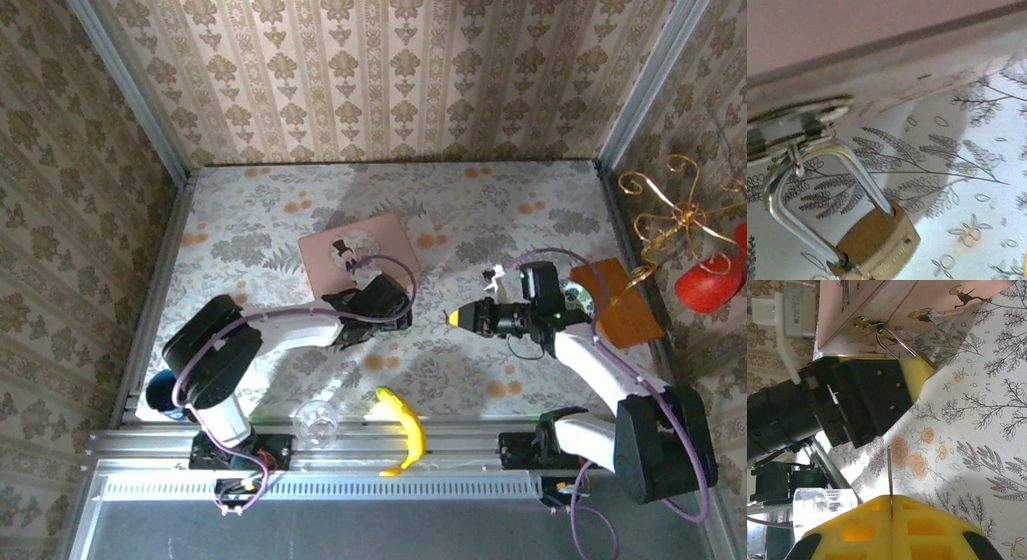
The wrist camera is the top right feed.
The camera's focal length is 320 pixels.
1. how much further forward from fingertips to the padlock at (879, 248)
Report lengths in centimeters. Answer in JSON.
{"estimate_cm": 0.9}
